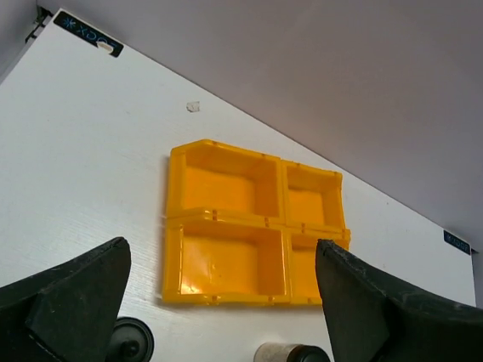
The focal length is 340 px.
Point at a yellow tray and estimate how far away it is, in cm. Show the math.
Pixel: (258, 252)
Opposite edges: (254, 304), (261, 153)
Span in the image = √((261 − 254)² + (304 − 153)²) = 151 px
Actual span ≈ 24.1 cm
Depth = focal length × actual span ÷ span in the image = 340 × 24.1 ÷ 151 = 54.3 cm
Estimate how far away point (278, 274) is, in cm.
51.7
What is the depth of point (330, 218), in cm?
66.2
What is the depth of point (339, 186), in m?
0.662
